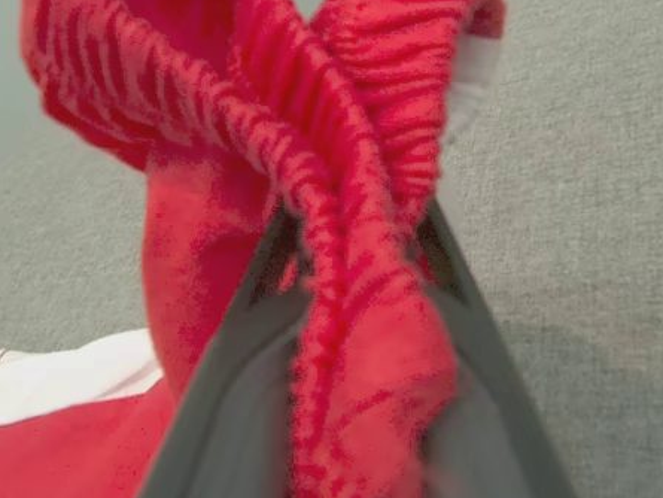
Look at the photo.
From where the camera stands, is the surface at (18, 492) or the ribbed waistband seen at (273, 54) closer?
the ribbed waistband seen at (273, 54)
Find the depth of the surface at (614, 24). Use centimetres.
26.8 cm
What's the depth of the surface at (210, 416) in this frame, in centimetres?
7.0 cm
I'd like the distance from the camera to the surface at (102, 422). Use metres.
0.244 m
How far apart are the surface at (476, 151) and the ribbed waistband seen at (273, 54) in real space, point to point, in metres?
0.171 m
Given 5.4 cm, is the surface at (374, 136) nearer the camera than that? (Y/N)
N
